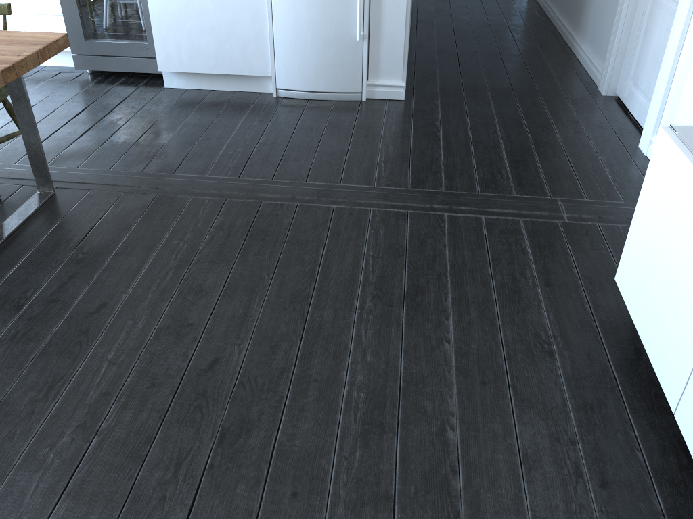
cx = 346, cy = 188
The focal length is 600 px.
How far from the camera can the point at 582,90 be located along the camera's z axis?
417cm

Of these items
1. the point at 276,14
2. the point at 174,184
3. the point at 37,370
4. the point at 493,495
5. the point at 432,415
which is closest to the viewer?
the point at 493,495

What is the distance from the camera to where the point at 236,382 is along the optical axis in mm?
1897

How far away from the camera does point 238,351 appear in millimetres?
2014

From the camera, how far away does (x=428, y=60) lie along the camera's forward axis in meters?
4.71

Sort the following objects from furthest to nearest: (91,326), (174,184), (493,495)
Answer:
(174,184) > (91,326) > (493,495)

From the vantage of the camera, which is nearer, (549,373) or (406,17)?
(549,373)

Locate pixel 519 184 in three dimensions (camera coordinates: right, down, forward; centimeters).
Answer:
(87, -2, 301)

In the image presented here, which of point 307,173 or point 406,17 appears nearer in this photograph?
point 307,173

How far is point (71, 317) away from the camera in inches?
84.5

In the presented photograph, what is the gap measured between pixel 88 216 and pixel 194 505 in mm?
1579

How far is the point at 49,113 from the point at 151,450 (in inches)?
107

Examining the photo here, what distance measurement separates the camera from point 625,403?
184 centimetres

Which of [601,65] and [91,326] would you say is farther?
[601,65]

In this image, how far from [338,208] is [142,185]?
0.99 meters

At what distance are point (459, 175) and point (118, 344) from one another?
1.83 metres

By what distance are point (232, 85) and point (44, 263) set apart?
6.57 ft

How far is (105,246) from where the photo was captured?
8.28 ft

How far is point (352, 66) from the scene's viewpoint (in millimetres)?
3840

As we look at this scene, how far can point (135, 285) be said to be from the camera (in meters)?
2.31

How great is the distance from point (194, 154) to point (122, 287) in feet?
3.71

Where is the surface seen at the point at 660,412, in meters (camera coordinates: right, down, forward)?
(0.95, 0.68, 1.81)

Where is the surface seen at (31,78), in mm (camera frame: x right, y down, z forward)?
(-2268, -792, 4291)
